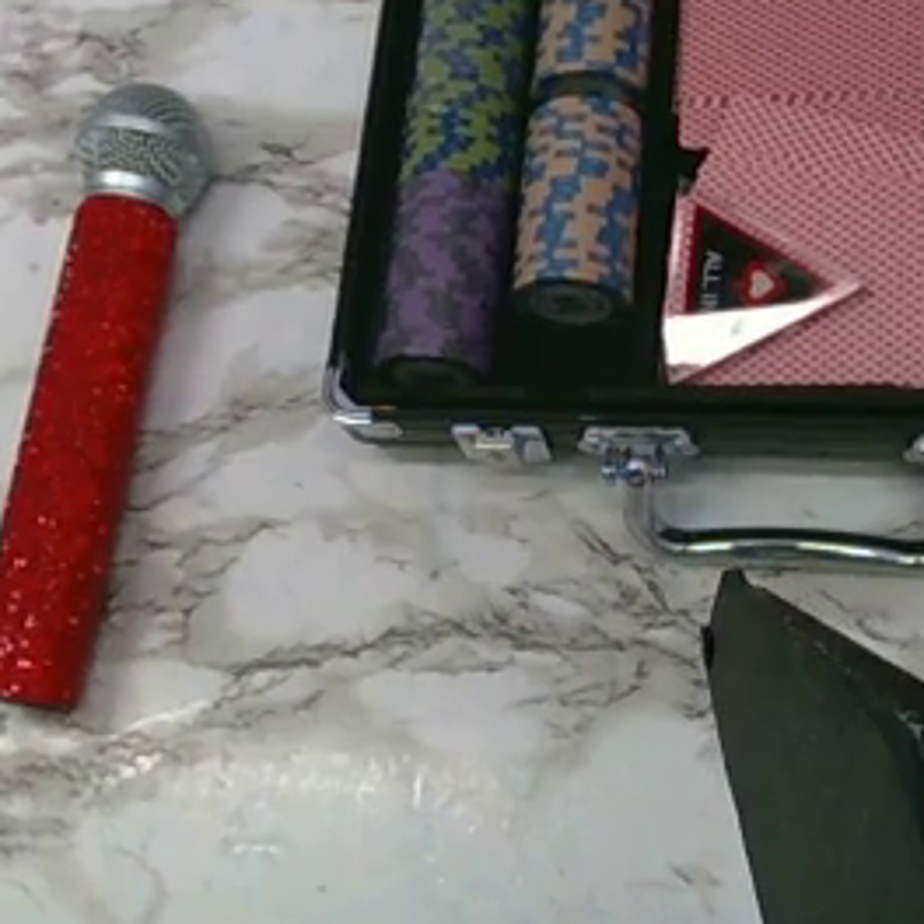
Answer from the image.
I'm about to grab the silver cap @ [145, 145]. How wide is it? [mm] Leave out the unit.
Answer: 50
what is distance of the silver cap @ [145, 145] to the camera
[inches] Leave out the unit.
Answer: 19.5
